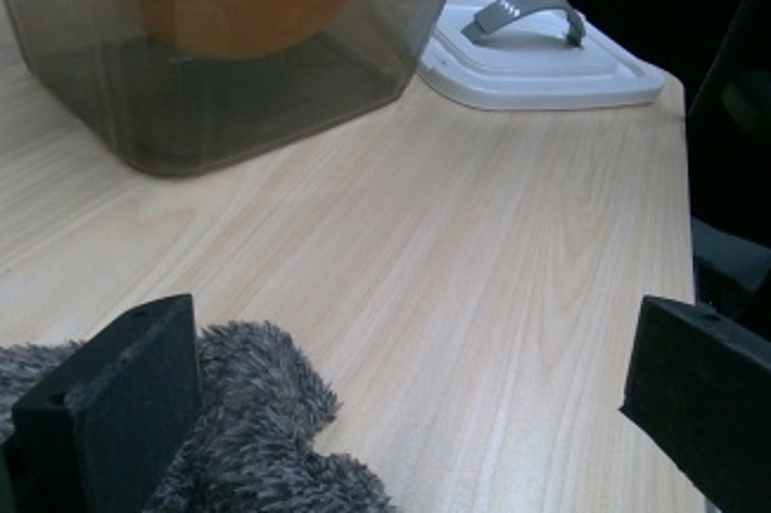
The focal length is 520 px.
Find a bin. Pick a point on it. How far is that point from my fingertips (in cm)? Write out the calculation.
Where the fingertips would meet: at (411, 319), depth ≈ 11.4 cm
Bin: at (105, 108), depth ≈ 22.0 cm
Forward = object depth − fingertip depth = 22.0 − 11.4 = 10.6 cm
Right of the fingertips ≈ -12.2 cm
Down from the fingertips ≈ -8.4 cm
Straight-line distance = √(forward² + right² + down²) = √(10.6² + (-12.2)² + (-8.4)²) = 18.2 cm
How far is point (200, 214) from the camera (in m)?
0.23
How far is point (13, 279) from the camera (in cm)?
18.3
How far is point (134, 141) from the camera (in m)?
0.22
